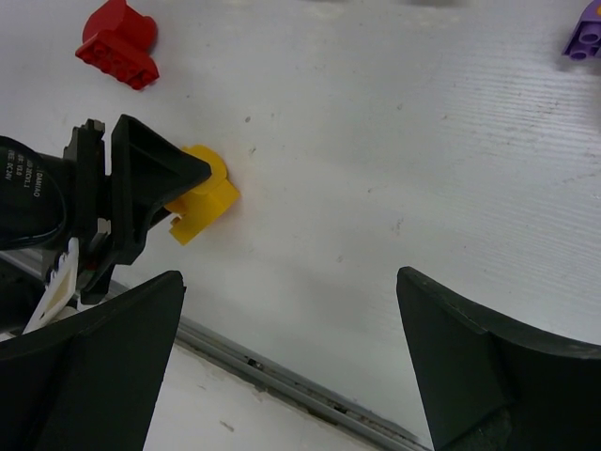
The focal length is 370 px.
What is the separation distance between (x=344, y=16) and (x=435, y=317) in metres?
0.25

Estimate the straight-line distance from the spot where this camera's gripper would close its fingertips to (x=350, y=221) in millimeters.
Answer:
153

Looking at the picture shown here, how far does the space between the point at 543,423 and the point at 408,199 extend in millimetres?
222

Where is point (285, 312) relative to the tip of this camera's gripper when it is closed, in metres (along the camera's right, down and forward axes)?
(-0.009, 0.056, 0.182)

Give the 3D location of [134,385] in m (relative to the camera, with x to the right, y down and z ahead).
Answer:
(-0.048, 0.045, 0.105)

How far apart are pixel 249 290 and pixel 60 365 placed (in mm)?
272

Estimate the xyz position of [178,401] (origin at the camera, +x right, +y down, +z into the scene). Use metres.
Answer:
(-0.135, 0.189, 0.401)

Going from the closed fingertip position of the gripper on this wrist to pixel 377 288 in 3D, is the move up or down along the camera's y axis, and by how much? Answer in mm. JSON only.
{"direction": "down", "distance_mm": 28}

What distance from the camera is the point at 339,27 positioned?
0.28 metres

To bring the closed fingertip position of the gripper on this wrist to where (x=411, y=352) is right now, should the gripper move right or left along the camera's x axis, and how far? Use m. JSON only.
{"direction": "right", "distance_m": 0.044}

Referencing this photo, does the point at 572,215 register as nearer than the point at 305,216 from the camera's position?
Yes

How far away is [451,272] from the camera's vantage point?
26.7 centimetres

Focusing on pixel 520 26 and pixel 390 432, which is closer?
pixel 520 26

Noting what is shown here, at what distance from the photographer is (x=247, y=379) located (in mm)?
358

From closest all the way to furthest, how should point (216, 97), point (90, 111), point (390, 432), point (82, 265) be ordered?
1. point (82, 265)
2. point (390, 432)
3. point (216, 97)
4. point (90, 111)

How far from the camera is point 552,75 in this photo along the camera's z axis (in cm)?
22.6

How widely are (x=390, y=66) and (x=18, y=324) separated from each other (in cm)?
52.7

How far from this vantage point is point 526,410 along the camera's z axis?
6.4 cm

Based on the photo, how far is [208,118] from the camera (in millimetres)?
338

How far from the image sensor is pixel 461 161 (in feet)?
0.83

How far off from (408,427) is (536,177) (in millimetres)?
214

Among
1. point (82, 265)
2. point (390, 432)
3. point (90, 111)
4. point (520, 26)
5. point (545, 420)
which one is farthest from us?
point (90, 111)

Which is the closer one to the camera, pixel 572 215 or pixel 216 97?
pixel 572 215

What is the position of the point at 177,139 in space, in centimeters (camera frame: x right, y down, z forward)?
(-12.1, -8.6, 35.8)

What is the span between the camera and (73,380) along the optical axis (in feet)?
0.26

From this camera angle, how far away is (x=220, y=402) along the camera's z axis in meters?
0.38

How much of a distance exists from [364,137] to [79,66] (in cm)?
33.4
